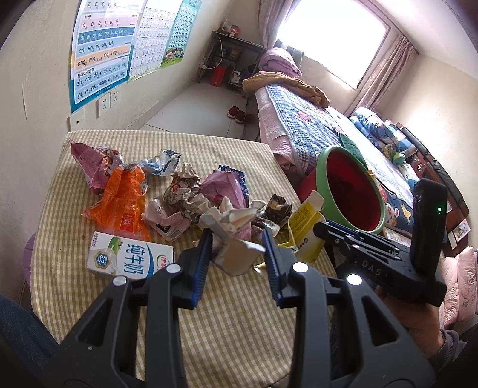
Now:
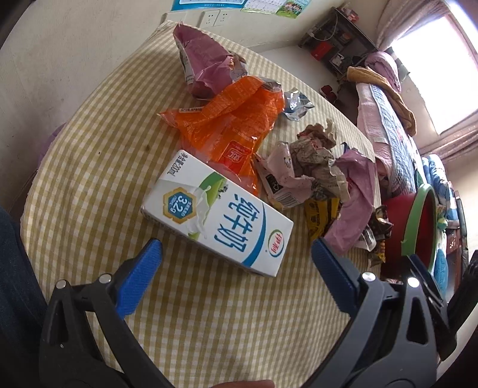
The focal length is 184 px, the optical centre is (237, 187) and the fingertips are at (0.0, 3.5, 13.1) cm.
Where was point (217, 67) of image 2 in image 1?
[99, 170]
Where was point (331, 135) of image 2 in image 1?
[186, 173]
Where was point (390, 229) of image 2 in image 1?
[290, 209]
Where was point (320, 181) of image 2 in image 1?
[187, 210]
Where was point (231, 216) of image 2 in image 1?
[129, 256]
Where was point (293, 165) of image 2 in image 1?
[167, 209]
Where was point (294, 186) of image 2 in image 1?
[171, 223]
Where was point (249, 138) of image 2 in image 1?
[130, 207]
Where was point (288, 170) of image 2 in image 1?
[160, 215]
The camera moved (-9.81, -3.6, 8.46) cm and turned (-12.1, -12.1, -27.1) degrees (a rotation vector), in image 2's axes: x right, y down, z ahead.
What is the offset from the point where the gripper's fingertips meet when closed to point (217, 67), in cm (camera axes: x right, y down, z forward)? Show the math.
In image 1: (99, 170)
Lens distortion: too large to triangulate
Estimated depth ~ 15.4 cm
Right of the camera ~ -2.0 cm
Down from the camera ~ -11.9 cm
From the fingertips = (right, down, depth) - fingertips = (-2.0, -11.9, 15.4) - (0.0, 3.5, 13.1) = (-2.0, -15.4, 2.3) cm
Between the fingers? no
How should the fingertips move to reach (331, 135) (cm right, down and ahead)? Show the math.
In image 1: (186, 173)
Lens distortion: too large to triangulate
Estimated depth ~ 18.8 cm
Right of the camera ~ 10.9 cm
Down from the camera ~ -6.1 cm
From the fingertips = (right, down, depth) - fingertips = (10.9, -6.1, 18.8) - (0.0, 3.5, 13.1) = (10.9, -9.6, 5.7) cm
Between the fingers? no
